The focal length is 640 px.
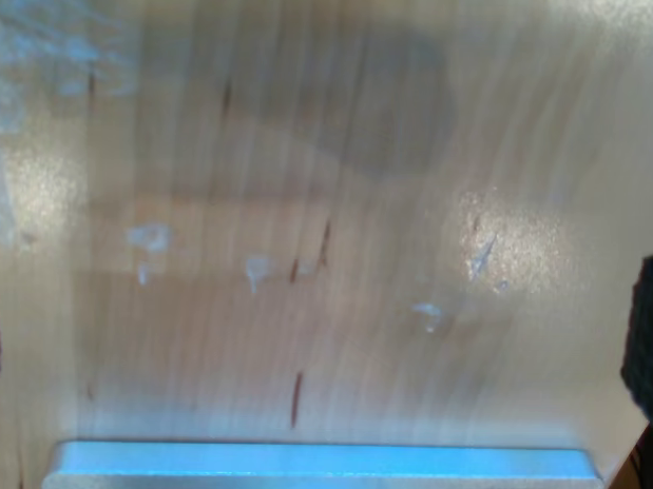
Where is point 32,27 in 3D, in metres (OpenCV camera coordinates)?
(-0.042, -0.031, 0.092)

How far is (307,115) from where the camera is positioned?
10.4 cm

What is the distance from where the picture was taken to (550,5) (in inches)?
3.88

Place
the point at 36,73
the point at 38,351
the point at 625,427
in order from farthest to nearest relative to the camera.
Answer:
the point at 625,427 → the point at 38,351 → the point at 36,73

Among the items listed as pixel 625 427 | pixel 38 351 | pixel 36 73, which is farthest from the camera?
pixel 625 427

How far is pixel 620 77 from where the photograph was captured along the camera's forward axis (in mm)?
106

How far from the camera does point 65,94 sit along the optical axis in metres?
0.098

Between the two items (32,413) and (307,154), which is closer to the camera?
(307,154)

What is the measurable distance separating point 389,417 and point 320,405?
1.7 centimetres

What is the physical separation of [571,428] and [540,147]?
0.078 metres

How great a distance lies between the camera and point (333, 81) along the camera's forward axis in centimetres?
10.1

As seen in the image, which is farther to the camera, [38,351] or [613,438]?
[613,438]

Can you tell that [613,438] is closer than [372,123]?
No

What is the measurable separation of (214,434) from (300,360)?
2.8cm

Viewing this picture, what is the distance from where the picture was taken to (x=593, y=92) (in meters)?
0.107

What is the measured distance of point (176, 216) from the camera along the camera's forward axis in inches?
4.37

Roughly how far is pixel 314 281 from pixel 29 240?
0.050 meters

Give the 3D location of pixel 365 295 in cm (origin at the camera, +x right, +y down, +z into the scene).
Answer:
(0.8, 1.0, 12.5)

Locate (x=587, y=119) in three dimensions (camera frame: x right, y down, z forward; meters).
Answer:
(0.044, -0.021, 0.110)

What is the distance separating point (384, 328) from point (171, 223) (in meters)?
0.048

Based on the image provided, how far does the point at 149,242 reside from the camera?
113mm

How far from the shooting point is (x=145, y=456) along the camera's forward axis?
140 millimetres
